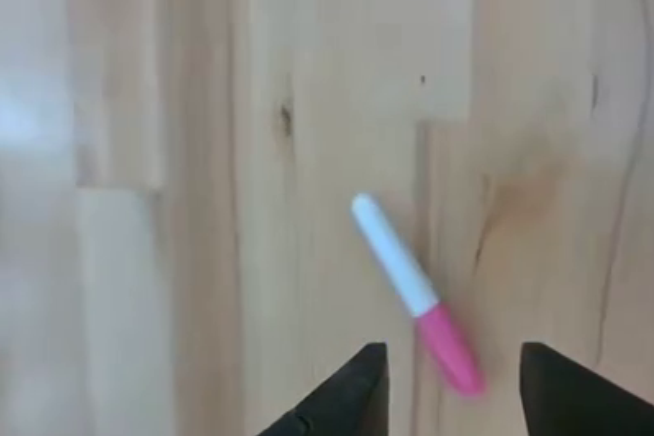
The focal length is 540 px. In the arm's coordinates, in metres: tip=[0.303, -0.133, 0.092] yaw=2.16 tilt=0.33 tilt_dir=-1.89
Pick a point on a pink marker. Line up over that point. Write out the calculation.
Pink marker: pixel (440, 333)
Spot straight below the gripper: (484, 290)
Gap right in the image: about -0.016 m
Gap up in the image: about -0.016 m
Image right, in the arm's axes = (cos(yaw), sin(yaw)) = (cos(2.16), sin(2.16)) = (-0.556, 0.831)
Image up, in the arm's axes = (-sin(yaw), cos(yaw)) = (-0.831, -0.556)
Move = gap right * image right + gap up * image up = -0.016 * (-0.556, 0.831) + (-0.016) * (-0.831, -0.556) = (0.022, -0.004) m
Goal = tip + move = (0.303, -0.133) + (0.022, -0.004) = (0.325, -0.137) m
Length of the move = sqrt(0.022^2 + (-0.004)^2) = 0.022 m
Lined up to begin with (within 0.02 m)? 0.022 >= 0.02, so no
